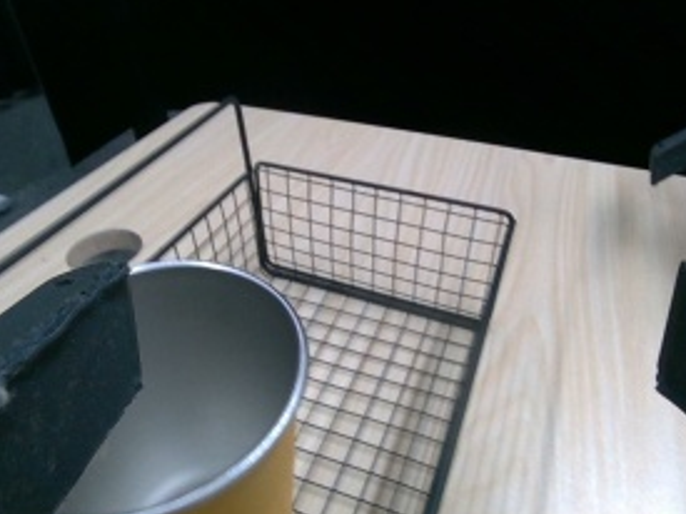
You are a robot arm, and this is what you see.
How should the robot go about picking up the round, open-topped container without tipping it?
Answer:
Keep it upright and grip its wall gently but firmly, lifting it straight up.
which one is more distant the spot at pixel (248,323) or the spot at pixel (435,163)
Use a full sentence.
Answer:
Seen from the camera, of the spot at pixel (248,323) and the spot at pixel (435,163) the further one is the spot at pixel (435,163).
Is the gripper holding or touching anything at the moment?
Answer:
It seems to have one finger at the rim of a yellow-orange metal cup
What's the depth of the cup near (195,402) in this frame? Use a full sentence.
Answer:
From the lens, the cup near (195,402) is about 20.2cm away.
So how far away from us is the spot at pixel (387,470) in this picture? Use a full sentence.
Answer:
From the viewpoint of this photo, the spot at pixel (387,470) is 24.5cm away.
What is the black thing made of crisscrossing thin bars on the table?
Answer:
A wire basket
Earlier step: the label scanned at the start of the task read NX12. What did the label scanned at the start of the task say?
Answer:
The label read NX12.
